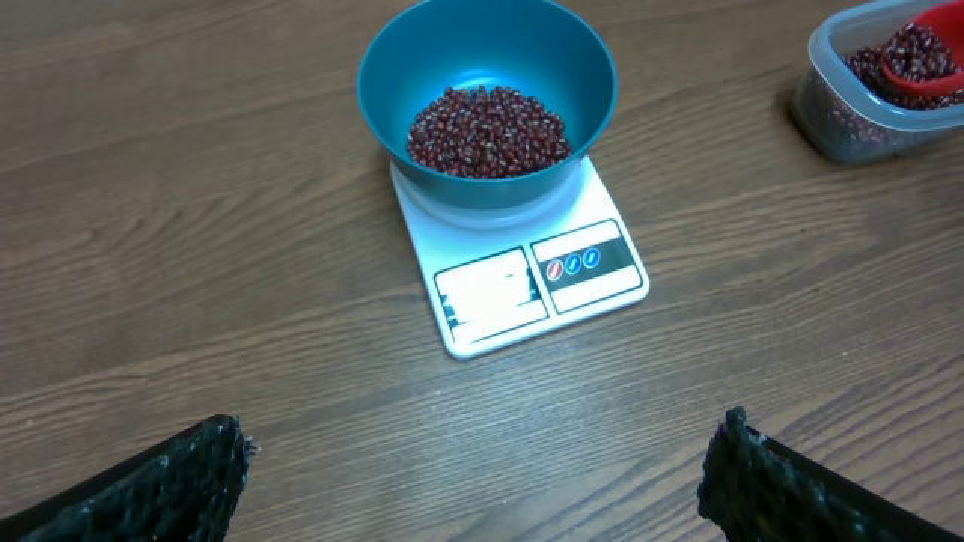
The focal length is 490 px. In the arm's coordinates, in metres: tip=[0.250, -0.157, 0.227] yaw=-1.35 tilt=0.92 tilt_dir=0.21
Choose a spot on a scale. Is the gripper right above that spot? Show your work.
Scale: at (530, 265)
Spot straight below the gripper: (475, 492)
Gap right in the picture ~ 0.037 m
Gap up in the picture ~ 0.147 m
Picture right, in the arm's axes = (cos(yaw), sin(yaw)) = (cos(-1.35), sin(-1.35)) = (0.219, -0.976)
Picture up, in the arm's axes = (-sin(yaw), cos(yaw)) = (0.976, 0.219)
Move = gap right * picture right + gap up * picture up = 0.037 * (0.219, -0.976) + 0.147 * (0.976, 0.219) = (0.152, -0.004) m
Target = tip + move = (0.250, -0.157) + (0.152, -0.004) = (0.402, -0.161) m
Length of the move = sqrt(0.152**2 + (-0.004)**2) = 0.152 m
Lined up (within 0.02 m)? 0.152 >= 0.02, so no
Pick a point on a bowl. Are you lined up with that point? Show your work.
Bowl: at (460, 44)
Spot straight below the gripper: (475, 492)
Gap right in the picture ~ -0.016 m
Gap up in the picture ~ 0.309 m
Picture right, in the arm's axes = (cos(yaw), sin(yaw)) = (cos(-1.35), sin(-1.35)) = (0.219, -0.976)
Picture up, in the arm's axes = (-sin(yaw), cos(yaw)) = (0.976, 0.219)
Move = gap right * picture right + gap up * picture up = -0.016 * (0.219, -0.976) + 0.309 * (0.976, 0.219) = (0.298, 0.083) m
Target = tip + move = (0.250, -0.157) + (0.298, 0.083) = (0.548, -0.074) m
Length of the move = sqrt(0.298**2 + 0.083**2) = 0.309 m
Lined up (within 0.02 m)? 0.309 >= 0.02, so no
